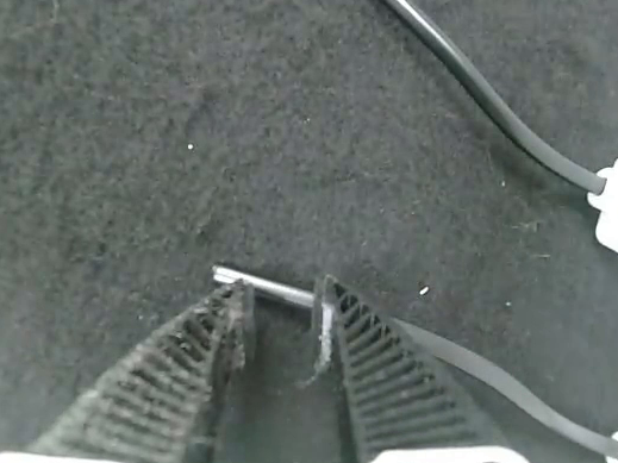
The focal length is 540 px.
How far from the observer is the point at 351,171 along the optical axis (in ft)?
0.464

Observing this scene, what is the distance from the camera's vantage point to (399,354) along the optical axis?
0.102 meters

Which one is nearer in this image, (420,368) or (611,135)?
(420,368)

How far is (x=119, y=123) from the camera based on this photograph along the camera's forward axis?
4.98 inches

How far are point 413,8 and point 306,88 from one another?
3.6 cm

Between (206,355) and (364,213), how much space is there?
0.198ft

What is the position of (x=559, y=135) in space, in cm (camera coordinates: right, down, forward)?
(7.1, -2.8, 15.7)

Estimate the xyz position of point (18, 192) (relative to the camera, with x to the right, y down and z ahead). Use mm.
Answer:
(-66, -9, 121)

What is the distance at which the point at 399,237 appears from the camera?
0.145 metres

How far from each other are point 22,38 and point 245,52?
0.051m

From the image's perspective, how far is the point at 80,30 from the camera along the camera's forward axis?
125 millimetres

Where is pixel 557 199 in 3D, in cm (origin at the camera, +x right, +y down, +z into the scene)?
(7.2, -0.9, 15.8)

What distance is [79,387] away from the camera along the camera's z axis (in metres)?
0.124

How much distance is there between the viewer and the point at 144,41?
0.421 ft

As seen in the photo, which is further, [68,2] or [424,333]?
[424,333]

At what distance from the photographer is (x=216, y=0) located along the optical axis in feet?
0.436

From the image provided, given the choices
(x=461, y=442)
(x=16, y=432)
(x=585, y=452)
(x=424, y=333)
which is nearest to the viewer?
(x=461, y=442)

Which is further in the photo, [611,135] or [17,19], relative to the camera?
[611,135]

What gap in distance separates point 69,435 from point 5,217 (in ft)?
0.195

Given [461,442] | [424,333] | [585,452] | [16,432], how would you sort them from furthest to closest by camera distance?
[585,452], [424,333], [16,432], [461,442]

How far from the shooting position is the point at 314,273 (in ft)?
0.454

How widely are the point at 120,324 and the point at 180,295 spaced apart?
15 millimetres

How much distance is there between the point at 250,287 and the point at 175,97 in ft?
0.162
